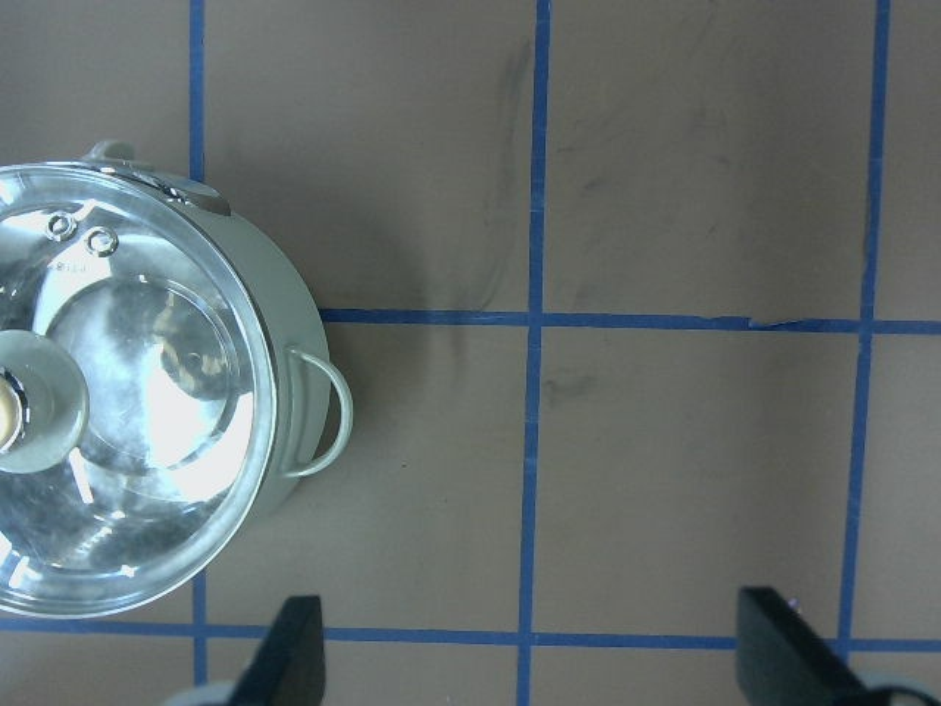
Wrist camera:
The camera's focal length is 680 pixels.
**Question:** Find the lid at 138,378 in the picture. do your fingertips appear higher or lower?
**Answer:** The fingertips are lower in the picture.

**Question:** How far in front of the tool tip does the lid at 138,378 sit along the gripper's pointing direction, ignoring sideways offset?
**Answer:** Roughly 25.3 cm ahead of the tips.

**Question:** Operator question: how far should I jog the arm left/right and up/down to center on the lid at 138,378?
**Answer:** Roughly 21.5 cm to the left and 2.0 cm up.

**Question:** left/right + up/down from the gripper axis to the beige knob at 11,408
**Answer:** The alignment correction needed for the beige knob at 11,408 in the tool frame is 21.9 cm to the left and 2.1 cm up.

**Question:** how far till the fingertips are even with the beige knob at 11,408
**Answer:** 14.6 cm along the approach axis.

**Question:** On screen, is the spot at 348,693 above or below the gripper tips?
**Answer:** The spot at 348,693 appears below the gripper tips in the photo.

